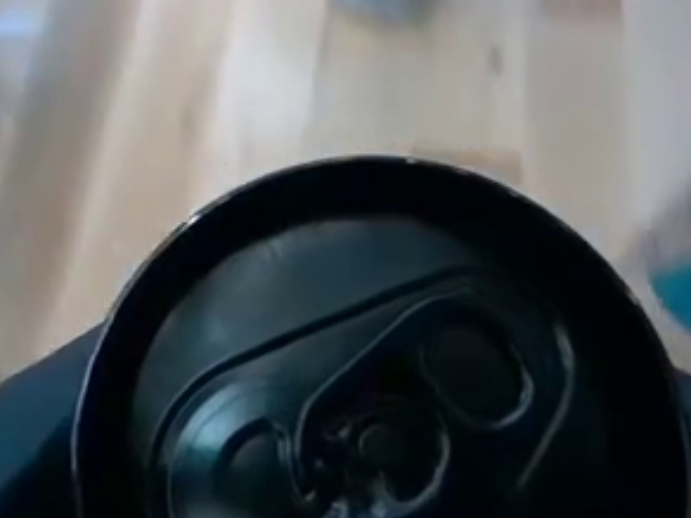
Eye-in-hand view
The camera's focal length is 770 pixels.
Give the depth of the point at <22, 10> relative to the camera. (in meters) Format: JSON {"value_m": 0.355}
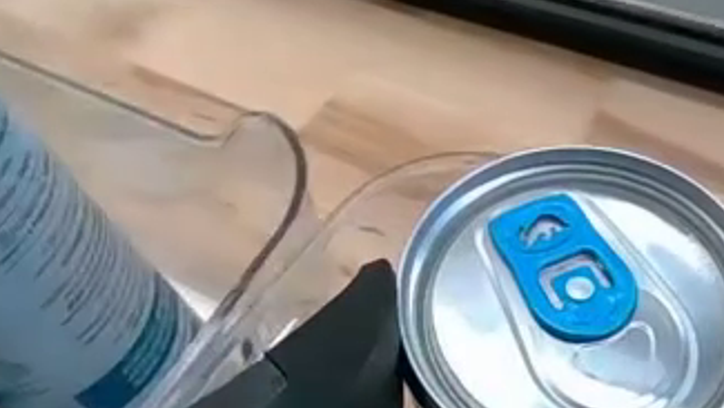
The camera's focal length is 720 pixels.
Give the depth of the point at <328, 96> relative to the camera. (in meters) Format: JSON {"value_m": 0.345}
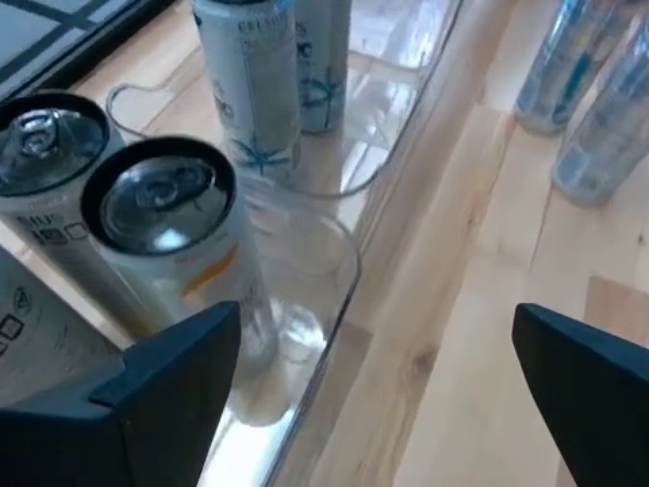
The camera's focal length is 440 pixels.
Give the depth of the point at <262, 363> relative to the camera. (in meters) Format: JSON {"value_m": 0.281}
